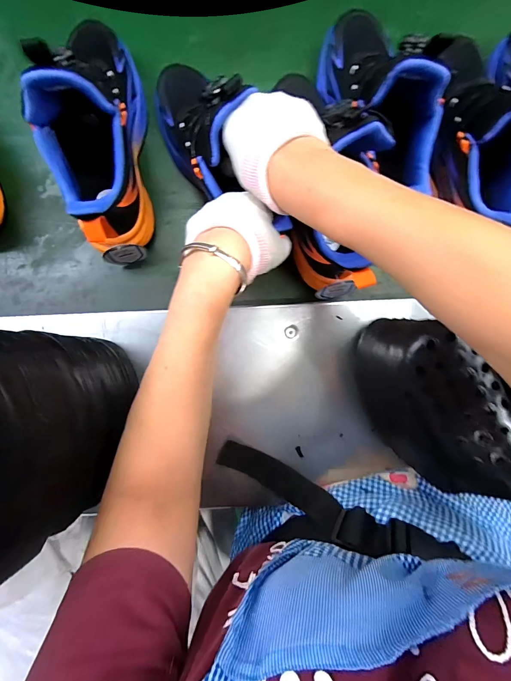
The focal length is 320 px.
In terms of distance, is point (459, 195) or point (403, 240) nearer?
point (403, 240)

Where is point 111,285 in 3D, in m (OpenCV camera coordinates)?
(-0.177, -0.068, 0.388)

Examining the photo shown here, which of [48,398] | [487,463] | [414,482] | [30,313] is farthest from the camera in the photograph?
[30,313]

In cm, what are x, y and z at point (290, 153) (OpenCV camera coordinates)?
(2.6, -13.5, 22.8)

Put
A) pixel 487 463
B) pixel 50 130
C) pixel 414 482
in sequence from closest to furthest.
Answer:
pixel 487 463
pixel 50 130
pixel 414 482

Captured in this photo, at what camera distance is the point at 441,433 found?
0.26 metres

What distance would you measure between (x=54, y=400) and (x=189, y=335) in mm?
105

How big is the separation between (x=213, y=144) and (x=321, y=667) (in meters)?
0.34

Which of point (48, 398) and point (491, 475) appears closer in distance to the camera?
point (48, 398)

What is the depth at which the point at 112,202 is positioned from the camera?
295 millimetres

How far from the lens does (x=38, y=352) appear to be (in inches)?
8.84

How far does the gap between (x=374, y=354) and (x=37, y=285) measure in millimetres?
398

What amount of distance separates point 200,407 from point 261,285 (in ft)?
0.62

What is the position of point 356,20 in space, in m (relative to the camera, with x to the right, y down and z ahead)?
(0.109, -0.344, 0.339)

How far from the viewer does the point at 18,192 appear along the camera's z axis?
1.263 ft

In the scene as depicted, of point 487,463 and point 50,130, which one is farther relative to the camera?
point 50,130

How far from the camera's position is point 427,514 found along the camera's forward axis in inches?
11.18

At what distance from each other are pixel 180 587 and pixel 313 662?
97mm

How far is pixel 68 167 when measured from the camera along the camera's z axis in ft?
1.06

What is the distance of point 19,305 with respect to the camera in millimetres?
389

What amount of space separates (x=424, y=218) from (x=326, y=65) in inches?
12.14

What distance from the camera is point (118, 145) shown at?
296mm

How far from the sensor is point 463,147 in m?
0.30
